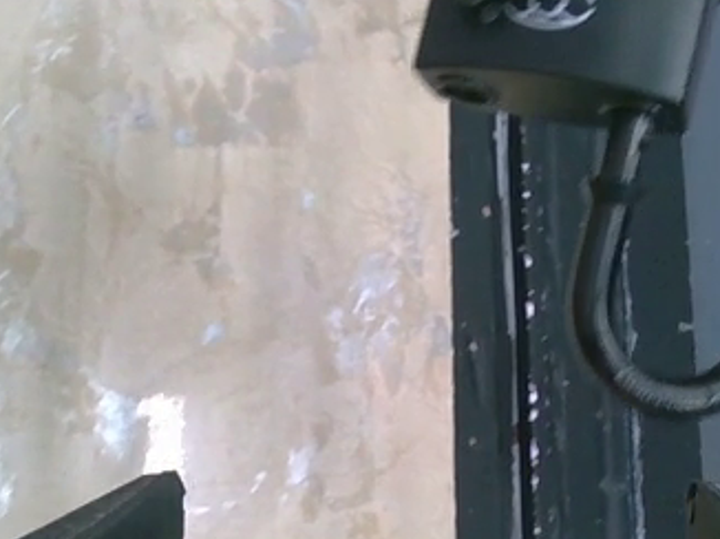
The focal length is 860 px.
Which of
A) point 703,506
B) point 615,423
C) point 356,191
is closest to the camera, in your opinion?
point 703,506

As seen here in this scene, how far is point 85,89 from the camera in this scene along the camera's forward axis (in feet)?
1.087

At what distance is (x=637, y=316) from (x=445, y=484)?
0.143 m

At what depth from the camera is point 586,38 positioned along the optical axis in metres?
0.150

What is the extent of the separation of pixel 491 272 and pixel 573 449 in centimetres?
9.2

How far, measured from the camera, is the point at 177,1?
1.174 feet

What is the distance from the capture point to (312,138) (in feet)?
1.221

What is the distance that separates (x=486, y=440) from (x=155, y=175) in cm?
17.7

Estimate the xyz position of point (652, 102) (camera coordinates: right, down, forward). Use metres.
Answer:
(0.051, -0.029, 0.148)

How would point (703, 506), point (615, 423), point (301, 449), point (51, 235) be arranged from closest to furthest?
point (703, 506), point (51, 235), point (301, 449), point (615, 423)

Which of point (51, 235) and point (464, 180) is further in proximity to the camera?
point (464, 180)

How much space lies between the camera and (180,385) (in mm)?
320

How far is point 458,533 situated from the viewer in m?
0.359

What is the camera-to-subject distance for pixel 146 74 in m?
0.345

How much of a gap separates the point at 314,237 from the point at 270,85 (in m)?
0.065

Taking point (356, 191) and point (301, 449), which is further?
point (356, 191)

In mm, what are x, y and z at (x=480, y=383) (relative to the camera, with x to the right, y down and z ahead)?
(55, 51, 384)

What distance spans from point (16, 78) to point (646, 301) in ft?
0.981

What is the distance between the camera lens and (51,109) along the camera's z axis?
1.063 feet

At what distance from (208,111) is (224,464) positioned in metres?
0.137

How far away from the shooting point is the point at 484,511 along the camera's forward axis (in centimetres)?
36.9

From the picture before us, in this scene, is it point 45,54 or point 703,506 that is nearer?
point 703,506

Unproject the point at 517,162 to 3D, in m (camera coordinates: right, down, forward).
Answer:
(0.078, -0.052, 0.423)
